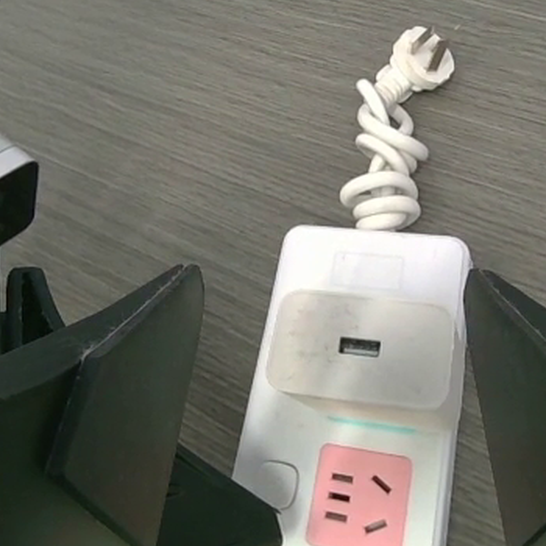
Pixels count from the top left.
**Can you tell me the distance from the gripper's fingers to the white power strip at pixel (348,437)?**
9.4 cm

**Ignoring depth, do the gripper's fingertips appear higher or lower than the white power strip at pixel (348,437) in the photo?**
higher

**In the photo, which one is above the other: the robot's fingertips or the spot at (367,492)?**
the robot's fingertips

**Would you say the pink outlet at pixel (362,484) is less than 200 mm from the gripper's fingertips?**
yes

